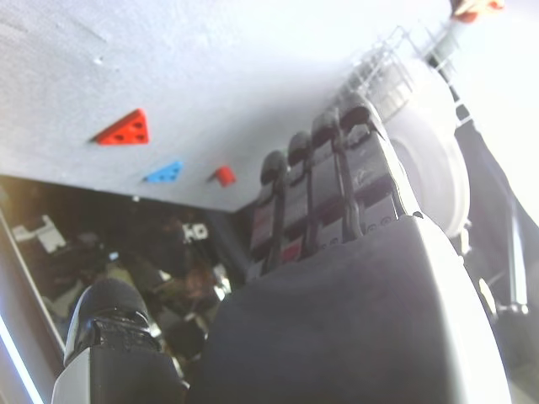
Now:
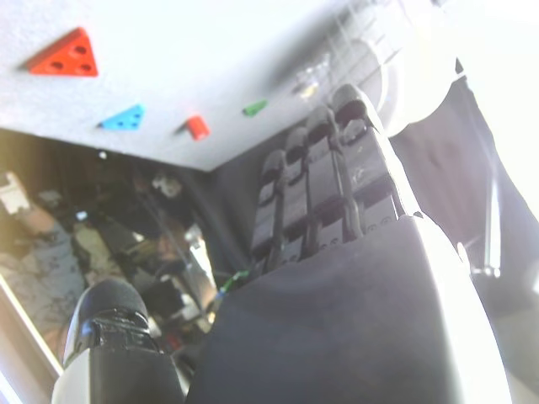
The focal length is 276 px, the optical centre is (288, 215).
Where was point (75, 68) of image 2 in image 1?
[132, 138]
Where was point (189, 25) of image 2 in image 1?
[222, 100]
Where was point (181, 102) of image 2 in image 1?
[213, 156]
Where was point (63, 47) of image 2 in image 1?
[125, 124]
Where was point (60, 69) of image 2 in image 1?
[121, 140]
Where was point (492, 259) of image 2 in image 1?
[518, 295]
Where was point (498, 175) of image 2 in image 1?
[517, 212]
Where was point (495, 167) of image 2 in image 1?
[513, 203]
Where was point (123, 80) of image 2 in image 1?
[167, 143]
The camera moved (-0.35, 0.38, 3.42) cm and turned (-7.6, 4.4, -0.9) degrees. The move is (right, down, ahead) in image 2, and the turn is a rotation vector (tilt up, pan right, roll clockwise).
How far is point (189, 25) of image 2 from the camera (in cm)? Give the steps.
Match in image 1: (222, 100)
Lens distortion: small
With the camera's turn undone = (222, 100) rotated by (7.6, -4.4, 0.9) degrees = (196, 50)
Disparity in y = 50 - 25 = 25 px
Pixels from centre = 50 - 215 = -165 px
Depth = (focal length * move down - pixels from centre * move ahead) / disparity = (276 * 0.38 - (-165) * 3.42) / 25 = (104.88 - (-564.3)) / 25 = 669.18 / 25 = 26.8 cm
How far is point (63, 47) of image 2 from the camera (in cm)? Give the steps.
Match in image 1: (125, 124)
Lens distortion: too large to triangulate
Depth ≈ 20.1 cm
